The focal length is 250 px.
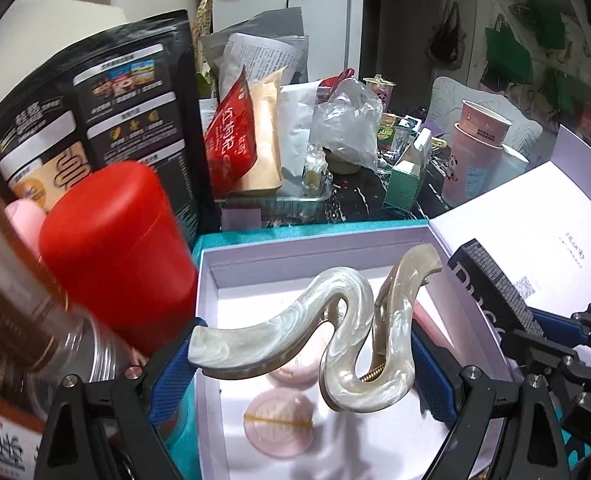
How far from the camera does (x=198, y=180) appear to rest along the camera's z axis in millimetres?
253

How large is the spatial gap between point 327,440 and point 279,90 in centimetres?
37.8

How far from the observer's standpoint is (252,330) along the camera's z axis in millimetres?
90

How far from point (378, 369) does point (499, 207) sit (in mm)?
230

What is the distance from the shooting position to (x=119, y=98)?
153mm

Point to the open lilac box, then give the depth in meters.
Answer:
[260, 253], 0.221 meters

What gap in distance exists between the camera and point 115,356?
104 millimetres

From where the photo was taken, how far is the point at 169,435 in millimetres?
131

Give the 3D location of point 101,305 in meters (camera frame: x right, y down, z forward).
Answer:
(-0.118, 0.038, 0.116)

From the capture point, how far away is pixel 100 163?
0.529 feet

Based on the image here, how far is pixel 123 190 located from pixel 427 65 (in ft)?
9.037

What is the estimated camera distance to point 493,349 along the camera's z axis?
0.460 feet

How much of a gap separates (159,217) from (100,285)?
5.7 cm

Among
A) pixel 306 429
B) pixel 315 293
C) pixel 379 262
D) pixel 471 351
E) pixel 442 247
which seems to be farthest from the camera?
pixel 379 262

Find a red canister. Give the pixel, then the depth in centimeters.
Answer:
(117, 250), 11.3 centimeters

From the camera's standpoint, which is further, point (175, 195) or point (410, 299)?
point (175, 195)

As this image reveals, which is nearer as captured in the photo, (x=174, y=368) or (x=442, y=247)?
(x=174, y=368)

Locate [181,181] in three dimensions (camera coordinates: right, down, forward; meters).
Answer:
(-0.113, -0.059, 0.229)

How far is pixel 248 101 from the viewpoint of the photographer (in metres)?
0.252
